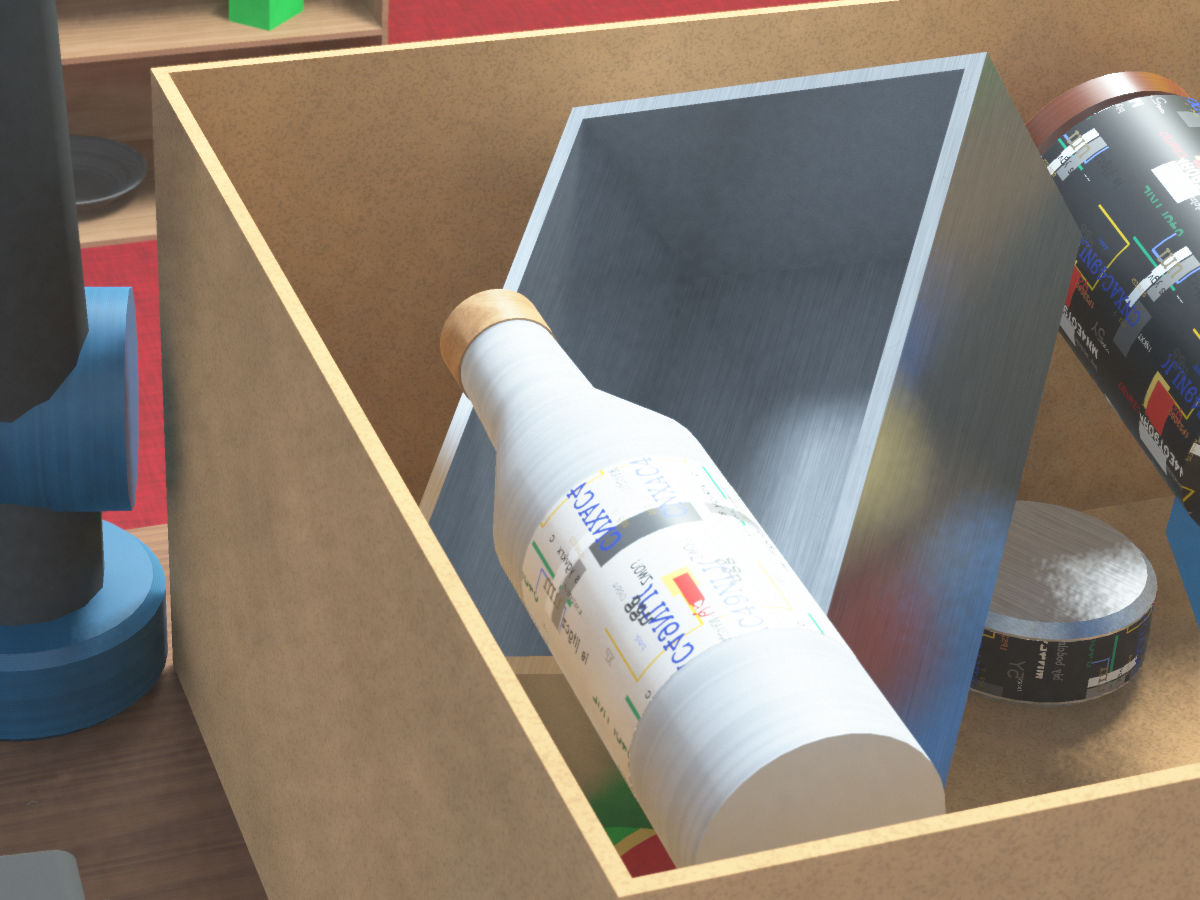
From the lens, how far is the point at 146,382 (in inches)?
92.60

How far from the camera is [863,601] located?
0.706m

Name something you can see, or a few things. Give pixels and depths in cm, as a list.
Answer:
- bottle (675,611): 63.7 cm

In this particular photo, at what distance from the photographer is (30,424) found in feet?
2.839

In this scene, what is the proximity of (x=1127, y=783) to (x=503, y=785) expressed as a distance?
12.9cm

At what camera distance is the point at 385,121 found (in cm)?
87.6

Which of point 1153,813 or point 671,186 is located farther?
point 671,186

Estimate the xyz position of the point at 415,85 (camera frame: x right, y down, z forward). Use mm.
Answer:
(-58, -114, 873)

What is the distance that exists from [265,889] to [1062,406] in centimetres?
36.0

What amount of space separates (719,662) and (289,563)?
178 millimetres

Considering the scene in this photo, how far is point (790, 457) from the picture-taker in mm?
837

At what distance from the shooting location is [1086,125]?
0.888 meters

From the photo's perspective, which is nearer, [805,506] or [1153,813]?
[1153,813]

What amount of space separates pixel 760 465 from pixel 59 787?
251 millimetres

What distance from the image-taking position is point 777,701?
1.986 feet

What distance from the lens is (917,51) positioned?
0.933 metres

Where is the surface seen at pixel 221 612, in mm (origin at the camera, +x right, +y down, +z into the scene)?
(-116, 50, 860)

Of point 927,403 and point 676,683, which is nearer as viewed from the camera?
point 676,683
